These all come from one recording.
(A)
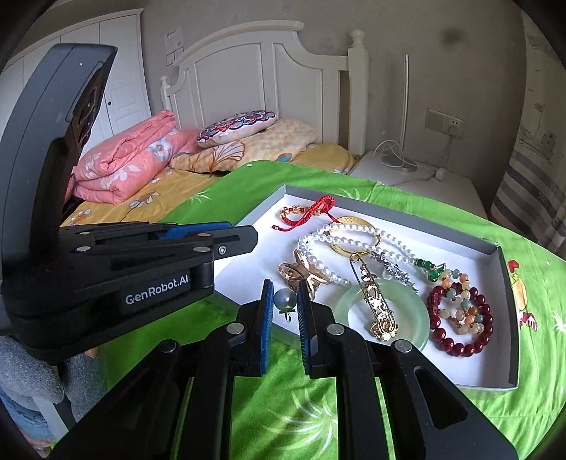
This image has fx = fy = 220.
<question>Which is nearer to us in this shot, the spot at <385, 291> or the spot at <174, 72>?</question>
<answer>The spot at <385, 291>.</answer>
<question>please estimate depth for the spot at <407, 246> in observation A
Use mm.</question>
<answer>213 millimeters.</answer>
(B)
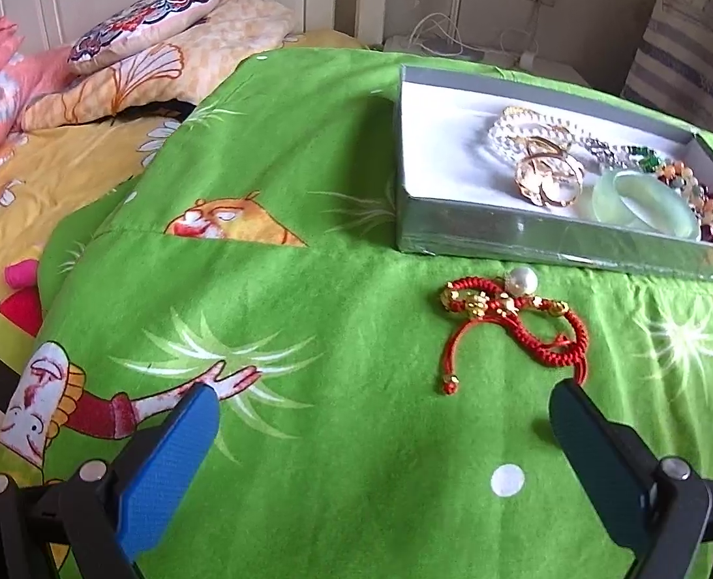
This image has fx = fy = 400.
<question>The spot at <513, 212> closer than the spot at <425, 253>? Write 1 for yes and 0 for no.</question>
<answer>1</answer>
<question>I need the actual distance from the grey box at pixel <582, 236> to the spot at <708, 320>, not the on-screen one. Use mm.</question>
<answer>101 millimeters.</answer>
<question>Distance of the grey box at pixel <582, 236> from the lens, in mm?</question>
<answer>162 millimeters.</answer>
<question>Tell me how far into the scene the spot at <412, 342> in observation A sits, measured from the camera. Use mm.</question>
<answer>122 millimeters.</answer>
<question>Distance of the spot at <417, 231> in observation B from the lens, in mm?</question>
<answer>171 millimeters.</answer>
